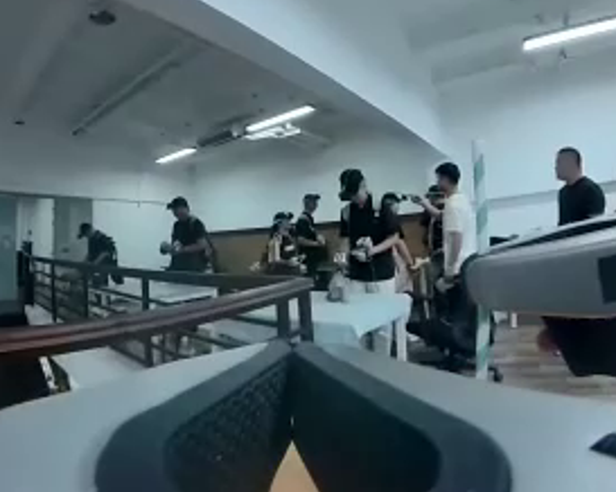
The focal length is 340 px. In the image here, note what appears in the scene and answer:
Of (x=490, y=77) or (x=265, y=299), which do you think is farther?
(x=490, y=77)

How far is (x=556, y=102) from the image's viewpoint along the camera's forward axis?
12.731ft

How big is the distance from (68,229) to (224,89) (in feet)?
13.213

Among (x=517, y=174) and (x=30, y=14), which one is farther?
(x=517, y=174)

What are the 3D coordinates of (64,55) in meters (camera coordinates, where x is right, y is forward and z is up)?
(-3.104, 3.229, 2.296)

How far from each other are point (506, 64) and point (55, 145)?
300.76 inches

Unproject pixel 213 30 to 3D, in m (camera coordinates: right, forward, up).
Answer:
(-0.445, 1.346, 1.003)

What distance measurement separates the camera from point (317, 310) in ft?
7.212

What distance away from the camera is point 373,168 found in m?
5.431

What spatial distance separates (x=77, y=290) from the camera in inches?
146.91

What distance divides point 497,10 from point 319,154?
358.7cm

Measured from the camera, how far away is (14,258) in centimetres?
537.0

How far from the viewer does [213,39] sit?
1428 millimetres

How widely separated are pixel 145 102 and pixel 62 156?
2.190 meters

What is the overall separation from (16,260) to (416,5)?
789.5cm

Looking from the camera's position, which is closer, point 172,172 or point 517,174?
point 517,174

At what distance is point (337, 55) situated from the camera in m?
2.092

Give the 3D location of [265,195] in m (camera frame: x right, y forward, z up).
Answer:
(-0.813, 6.351, 0.953)

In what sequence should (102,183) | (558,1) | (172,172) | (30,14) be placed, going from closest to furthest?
(30,14) < (558,1) < (102,183) < (172,172)

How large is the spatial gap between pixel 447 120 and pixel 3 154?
24.523 feet

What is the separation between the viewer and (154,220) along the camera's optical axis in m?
6.673

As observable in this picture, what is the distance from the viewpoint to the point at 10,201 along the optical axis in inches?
203.02

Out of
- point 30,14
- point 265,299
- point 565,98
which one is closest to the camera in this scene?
point 265,299
